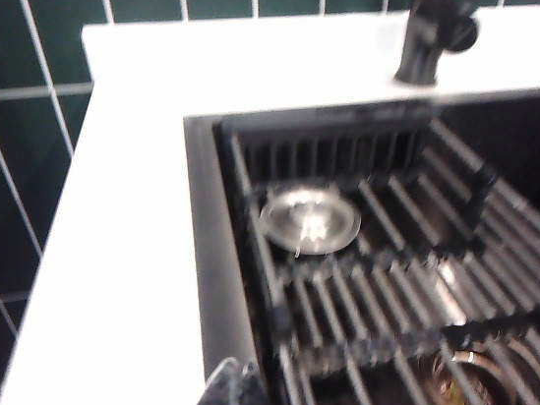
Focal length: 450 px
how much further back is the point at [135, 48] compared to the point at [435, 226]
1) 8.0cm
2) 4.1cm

1) 8.0cm

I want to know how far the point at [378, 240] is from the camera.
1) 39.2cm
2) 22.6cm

1) 39.2cm

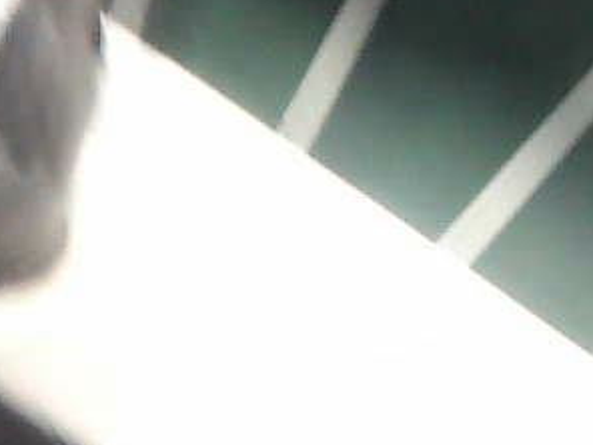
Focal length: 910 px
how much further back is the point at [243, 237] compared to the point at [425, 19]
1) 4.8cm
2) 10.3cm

2) 10.3cm

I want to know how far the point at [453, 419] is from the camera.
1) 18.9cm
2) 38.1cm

2) 38.1cm

